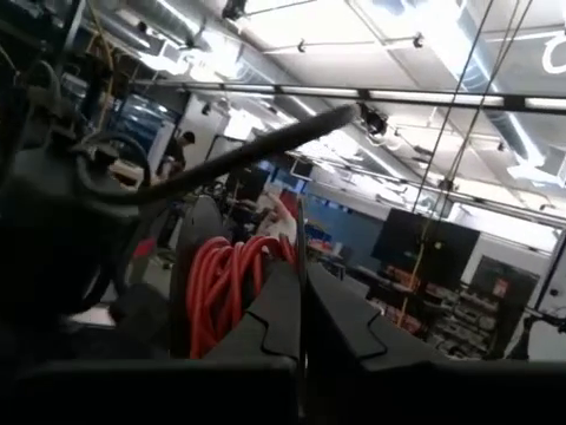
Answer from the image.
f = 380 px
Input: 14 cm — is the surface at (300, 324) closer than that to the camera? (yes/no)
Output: Yes
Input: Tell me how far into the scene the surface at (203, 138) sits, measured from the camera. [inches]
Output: About 205.8 in.
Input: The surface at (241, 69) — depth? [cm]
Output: Around 463.4 cm.
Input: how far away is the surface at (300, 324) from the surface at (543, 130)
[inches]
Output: Close to 179.0 in.
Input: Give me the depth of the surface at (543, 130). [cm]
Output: It's about 378.7 cm away.
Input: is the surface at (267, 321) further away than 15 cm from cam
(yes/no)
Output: No
